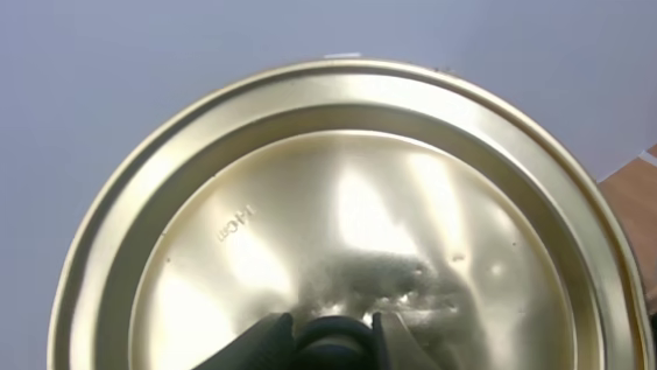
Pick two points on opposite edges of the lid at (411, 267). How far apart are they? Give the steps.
True span ≈ 16.2 cm
Edge pixels: (81, 226), (642, 297)
Span in the image = √((642 - 81)² + (297 - 226)²) = 565 px
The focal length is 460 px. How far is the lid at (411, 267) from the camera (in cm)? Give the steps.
Depth = focal length · true span / span in the image = 460 · 16.2 / 565 = 13.2 cm
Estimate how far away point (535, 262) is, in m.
0.136
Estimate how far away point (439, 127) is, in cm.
13.2
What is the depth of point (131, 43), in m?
0.255
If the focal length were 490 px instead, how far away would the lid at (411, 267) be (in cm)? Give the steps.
Depth = focal length · true span / span in the image = 490 · 16.2 / 565 = 14.0 cm
